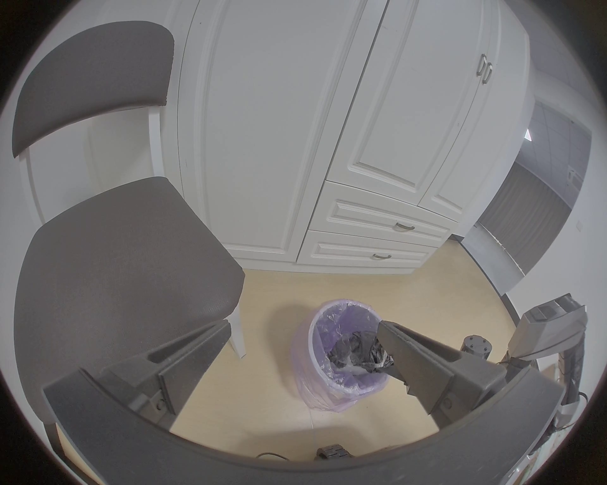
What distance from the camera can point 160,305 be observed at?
11.8cm

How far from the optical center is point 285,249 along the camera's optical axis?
620 mm

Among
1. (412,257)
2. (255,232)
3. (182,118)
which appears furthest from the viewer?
(412,257)

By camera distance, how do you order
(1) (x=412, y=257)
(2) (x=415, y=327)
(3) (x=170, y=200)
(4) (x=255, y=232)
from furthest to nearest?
1. (1) (x=412, y=257)
2. (2) (x=415, y=327)
3. (4) (x=255, y=232)
4. (3) (x=170, y=200)

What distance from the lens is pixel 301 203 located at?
488mm

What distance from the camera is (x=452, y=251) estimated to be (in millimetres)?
1459

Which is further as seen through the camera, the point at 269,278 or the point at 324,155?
the point at 269,278

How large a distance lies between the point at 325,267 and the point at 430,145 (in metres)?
0.63

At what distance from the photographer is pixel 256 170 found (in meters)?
0.40

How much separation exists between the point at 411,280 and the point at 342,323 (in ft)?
2.45

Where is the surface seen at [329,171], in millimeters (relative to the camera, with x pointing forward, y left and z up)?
(428, -71, 197)

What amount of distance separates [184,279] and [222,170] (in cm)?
34.0

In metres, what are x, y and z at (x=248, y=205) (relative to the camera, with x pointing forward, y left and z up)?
(0.466, 0.163, 0.114)

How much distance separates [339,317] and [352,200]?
0.36 meters

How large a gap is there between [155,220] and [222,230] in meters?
0.33

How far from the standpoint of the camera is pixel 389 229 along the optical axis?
61.5 centimetres

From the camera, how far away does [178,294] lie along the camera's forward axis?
0.434ft

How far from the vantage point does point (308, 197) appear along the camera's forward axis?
0.48m

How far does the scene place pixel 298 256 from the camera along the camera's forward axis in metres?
0.66

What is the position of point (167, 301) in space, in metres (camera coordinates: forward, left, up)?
(0.123, 0.130, -0.056)

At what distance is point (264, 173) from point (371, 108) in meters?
0.32

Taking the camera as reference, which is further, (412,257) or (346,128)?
(412,257)

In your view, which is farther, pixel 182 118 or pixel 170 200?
pixel 182 118
